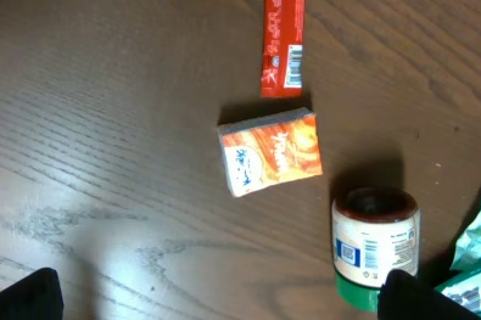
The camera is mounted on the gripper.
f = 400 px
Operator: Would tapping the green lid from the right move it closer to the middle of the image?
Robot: yes
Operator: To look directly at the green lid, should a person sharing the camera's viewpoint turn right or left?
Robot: right
